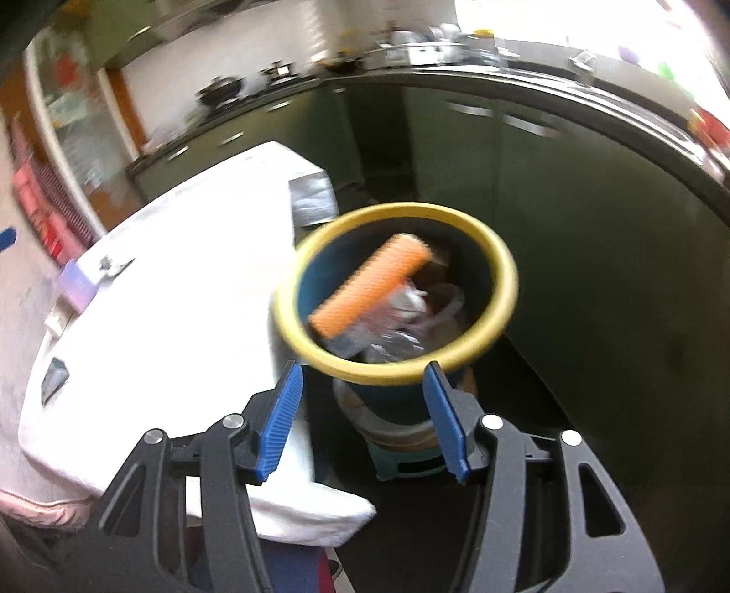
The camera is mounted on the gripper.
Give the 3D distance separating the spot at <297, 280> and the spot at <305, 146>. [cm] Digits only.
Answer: 149.6
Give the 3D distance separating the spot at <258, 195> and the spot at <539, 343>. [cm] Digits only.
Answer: 73.3
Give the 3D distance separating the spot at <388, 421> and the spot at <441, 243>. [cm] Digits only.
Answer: 27.5
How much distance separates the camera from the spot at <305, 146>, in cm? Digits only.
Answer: 147.3
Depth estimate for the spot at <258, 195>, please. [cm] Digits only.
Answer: 35.1
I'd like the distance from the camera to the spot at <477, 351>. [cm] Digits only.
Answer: 19.0
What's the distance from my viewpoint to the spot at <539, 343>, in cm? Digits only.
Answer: 63.8
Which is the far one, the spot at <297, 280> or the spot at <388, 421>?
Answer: spot at <388, 421>
